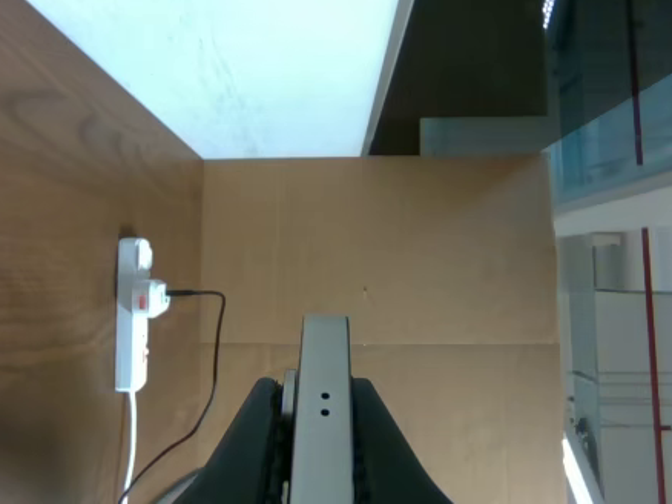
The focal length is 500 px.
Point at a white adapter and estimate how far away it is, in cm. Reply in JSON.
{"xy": [141, 298], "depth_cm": 65.8}
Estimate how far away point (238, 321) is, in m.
1.10
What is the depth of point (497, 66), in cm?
77.1
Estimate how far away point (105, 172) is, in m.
0.64
